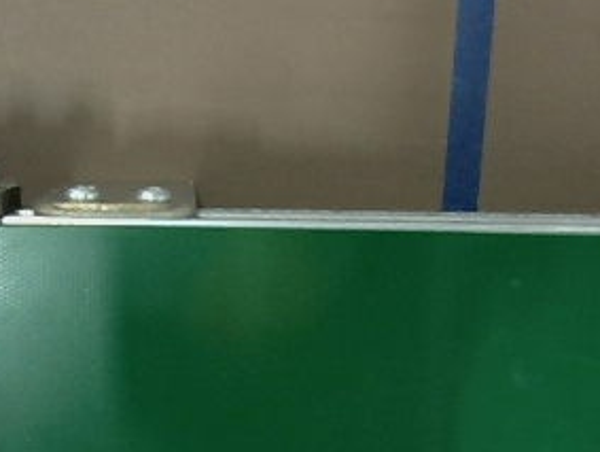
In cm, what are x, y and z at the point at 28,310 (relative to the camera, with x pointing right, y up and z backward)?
(-5.6, -1.7, -19.9)

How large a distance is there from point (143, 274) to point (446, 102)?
0.360ft

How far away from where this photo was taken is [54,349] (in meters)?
0.201

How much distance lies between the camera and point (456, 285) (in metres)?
0.209

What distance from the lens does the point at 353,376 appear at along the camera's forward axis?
0.685 feet

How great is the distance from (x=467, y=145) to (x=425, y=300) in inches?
3.07

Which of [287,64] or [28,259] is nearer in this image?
[28,259]

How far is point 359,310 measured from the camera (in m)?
0.207

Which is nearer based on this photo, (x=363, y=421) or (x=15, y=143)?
(x=363, y=421)

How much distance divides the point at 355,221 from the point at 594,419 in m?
0.068

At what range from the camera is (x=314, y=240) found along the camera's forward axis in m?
0.204

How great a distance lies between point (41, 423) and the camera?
7.97 inches

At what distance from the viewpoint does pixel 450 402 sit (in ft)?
0.695

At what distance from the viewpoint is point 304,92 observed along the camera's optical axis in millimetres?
268

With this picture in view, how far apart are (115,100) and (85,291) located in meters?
0.079

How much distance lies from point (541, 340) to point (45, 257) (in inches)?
4.17

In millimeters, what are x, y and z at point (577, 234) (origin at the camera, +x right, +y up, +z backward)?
(58, -2, -210)

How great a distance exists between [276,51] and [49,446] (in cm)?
12.2

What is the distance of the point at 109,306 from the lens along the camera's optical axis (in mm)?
201

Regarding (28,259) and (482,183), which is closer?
(28,259)

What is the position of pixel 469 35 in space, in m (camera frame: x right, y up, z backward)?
(0.045, 0.051, -0.271)
